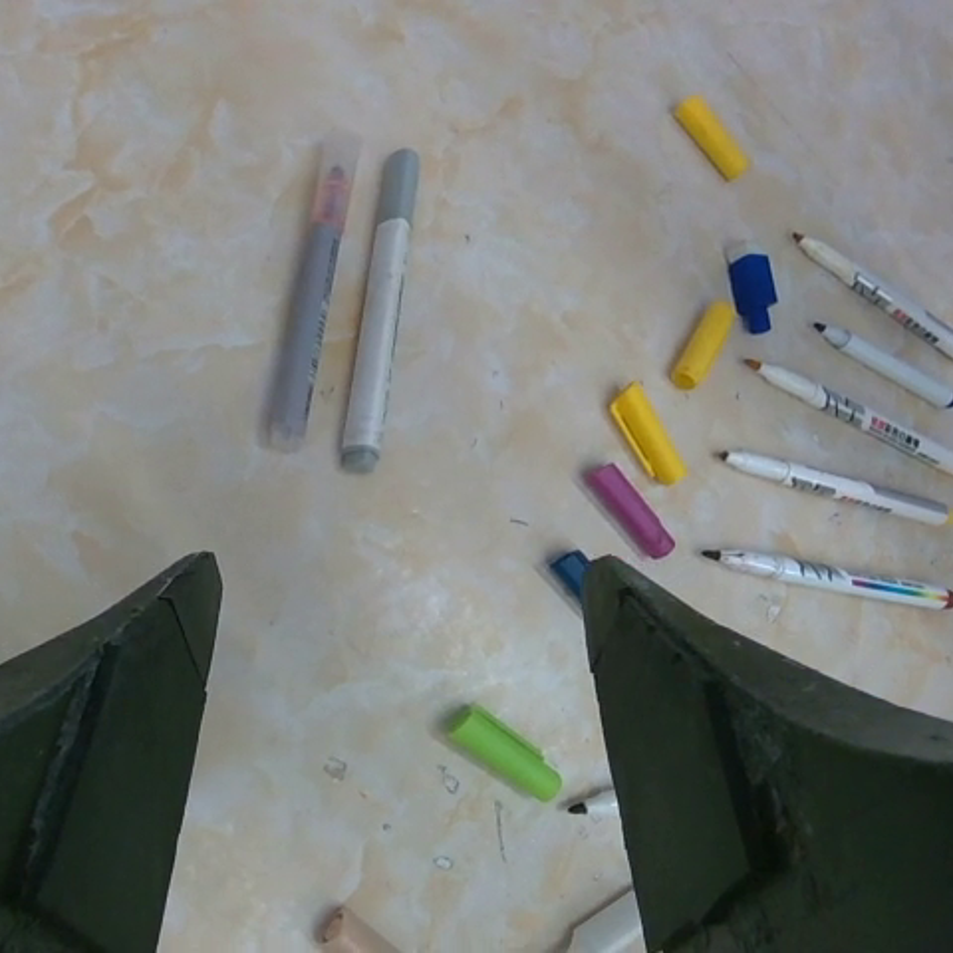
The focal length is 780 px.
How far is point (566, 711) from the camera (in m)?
0.272
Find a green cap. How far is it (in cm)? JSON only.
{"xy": [479, 733], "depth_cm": 24.9}
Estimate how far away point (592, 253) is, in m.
0.318
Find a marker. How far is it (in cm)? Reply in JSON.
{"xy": [793, 570], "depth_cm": 31.0}
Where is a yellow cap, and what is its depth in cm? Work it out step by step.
Position in the image: (638, 421)
Opposite edges: (622, 391), (672, 484)
Size in pixels = √((672 − 622)² + (484 − 391)²) = 106 px
Physical size ≈ 4.1 cm
Distance = focal length × physical size ÷ size in pixels = 780 × 4.1 ÷ 106 = 30.2 cm
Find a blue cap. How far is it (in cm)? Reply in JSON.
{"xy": [753, 286], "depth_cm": 33.2}
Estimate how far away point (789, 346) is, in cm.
34.7
